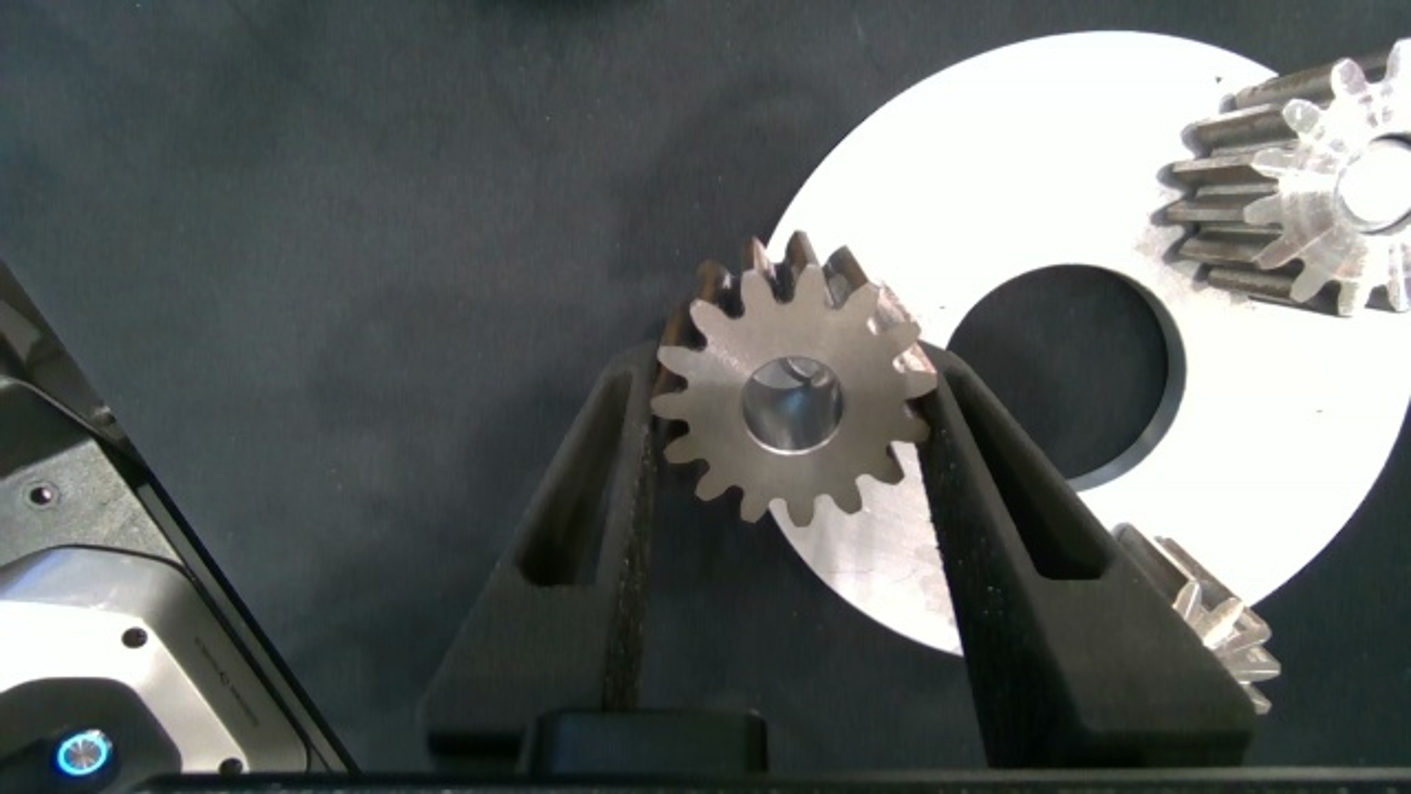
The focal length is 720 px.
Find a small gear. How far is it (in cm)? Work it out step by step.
Position in the image: (790, 351)
Edge pixels: (674, 317), (892, 443)
Size in pixels = √((892 - 674)² + (443 - 317)²) = 252 px
Actual size ≈ 3.7 cm
Distance = focal length × actual size / size in pixels = 720 × 3.7 / 252 = 10.6 cm
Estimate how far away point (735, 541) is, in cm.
17.8
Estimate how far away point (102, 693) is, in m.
0.261
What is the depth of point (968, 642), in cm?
9.3
